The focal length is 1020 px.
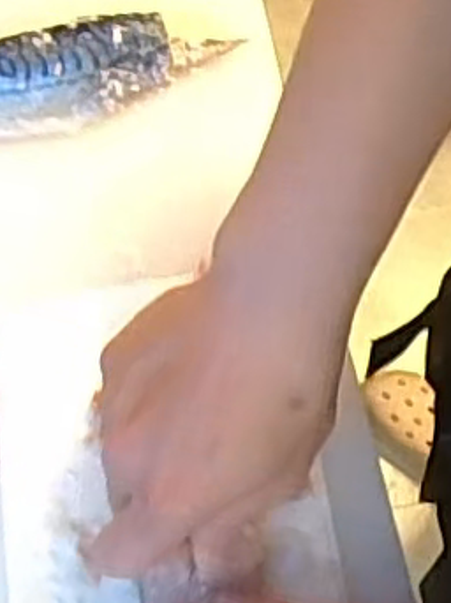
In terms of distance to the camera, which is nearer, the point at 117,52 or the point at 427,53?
the point at 427,53

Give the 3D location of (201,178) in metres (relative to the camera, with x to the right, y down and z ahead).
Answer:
(-0.013, -0.066, 0.552)

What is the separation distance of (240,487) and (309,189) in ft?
0.390

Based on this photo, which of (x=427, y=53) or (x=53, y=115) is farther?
(x=53, y=115)

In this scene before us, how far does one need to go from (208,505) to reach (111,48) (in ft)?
0.883

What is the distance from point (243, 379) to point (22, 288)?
7.02 inches

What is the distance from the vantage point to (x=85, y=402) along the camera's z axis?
0.507 meters

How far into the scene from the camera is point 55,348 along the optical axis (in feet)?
1.689

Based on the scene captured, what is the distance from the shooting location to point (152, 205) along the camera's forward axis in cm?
54.4

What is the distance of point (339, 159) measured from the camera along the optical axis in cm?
39.7

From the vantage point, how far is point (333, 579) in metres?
0.482

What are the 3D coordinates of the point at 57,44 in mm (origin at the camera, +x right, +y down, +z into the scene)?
(-92, -141, 551)

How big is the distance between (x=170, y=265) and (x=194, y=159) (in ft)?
0.212

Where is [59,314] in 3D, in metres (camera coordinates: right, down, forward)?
(-0.085, 0.007, 0.519)

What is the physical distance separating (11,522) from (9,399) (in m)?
0.059

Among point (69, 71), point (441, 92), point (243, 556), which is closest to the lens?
point (441, 92)

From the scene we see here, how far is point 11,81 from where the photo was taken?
549 millimetres

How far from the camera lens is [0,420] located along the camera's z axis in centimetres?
50.5

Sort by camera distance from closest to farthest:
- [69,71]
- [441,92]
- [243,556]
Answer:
1. [441,92]
2. [243,556]
3. [69,71]

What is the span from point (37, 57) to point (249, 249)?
8.71 inches

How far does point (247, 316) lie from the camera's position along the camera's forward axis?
38.9 cm

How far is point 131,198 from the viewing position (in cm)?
54.5

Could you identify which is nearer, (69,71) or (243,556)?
(243,556)
